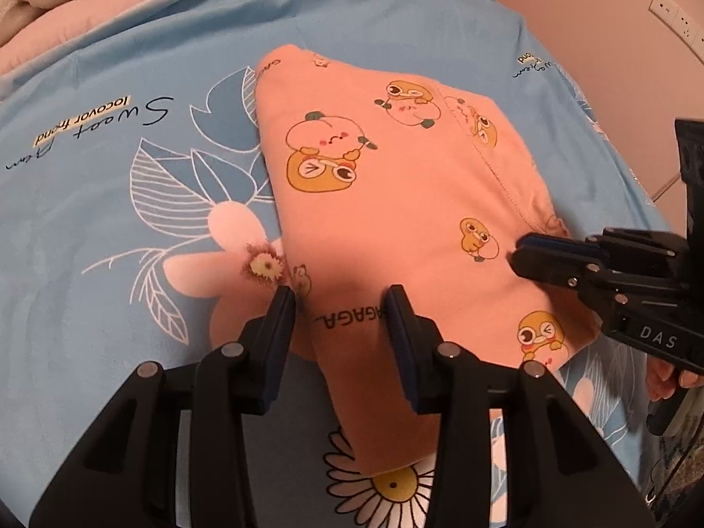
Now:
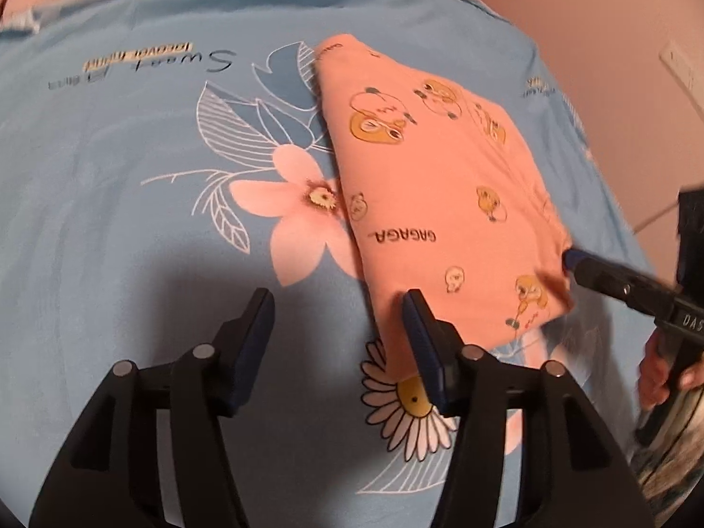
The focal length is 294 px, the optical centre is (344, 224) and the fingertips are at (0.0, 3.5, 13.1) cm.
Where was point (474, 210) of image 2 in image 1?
[455, 253]
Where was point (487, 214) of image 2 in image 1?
[473, 255]
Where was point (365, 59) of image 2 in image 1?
[308, 74]
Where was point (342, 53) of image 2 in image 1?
[279, 71]
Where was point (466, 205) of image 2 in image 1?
[443, 250]
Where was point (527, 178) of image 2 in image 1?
[524, 190]
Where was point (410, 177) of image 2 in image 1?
[363, 228]
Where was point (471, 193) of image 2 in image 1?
[452, 231]
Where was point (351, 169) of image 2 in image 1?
[290, 231]
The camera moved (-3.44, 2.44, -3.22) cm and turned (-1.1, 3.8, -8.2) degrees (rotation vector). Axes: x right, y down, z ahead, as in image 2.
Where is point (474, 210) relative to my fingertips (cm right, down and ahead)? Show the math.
Match in image 1: (455, 253)
Lens distortion: small
Corrected for the turn = (455, 253) rotated by (1.1, -3.8, 8.2) degrees = (428, 261)
Shift in y = 261 - 210 = 51 px
Pixels from centre = 261 - 224 = 37 px
Depth = (focal length × move down - pixels from centre × move ahead) / shift = (294 × 2.44 - 37 × (-3.22)) / 51 = (717.36 - (-119.14)) / 51 = 836.5 / 51 = 16.4 cm
Right of the camera ≈ 7.8 cm
Down from the camera ≈ -0.9 cm
Offset = (right, down, depth) - fingertips = (7.8, -0.9, 16.4) - (0.0, 3.5, 13.1) = (7.8, -4.4, 3.3) cm
Between the fingers? no
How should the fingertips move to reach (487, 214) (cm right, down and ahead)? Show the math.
Match in image 1: (473, 255)
Lens distortion: small
Corrected for the turn = (473, 255) rotated by (1.1, -3.8, 8.2) degrees = (445, 265)
Shift in y = 265 - 214 = 51 px
Pixels from centre = 265 - 224 = 41 px
Depth = (focal length × move down - pixels from centre × move ahead) / shift = (294 × 2.44 - 41 × (-3.22)) / 51 = (717.36 - (-132.02)) / 51 = 849.38 / 51 = 16.7 cm
Right of the camera ≈ 9.0 cm
Down from the camera ≈ -0.6 cm
Offset = (right, down, depth) - fingertips = (9.0, -0.6, 16.7) - (0.0, 3.5, 13.1) = (9.0, -4.1, 3.6) cm
Between the fingers? no
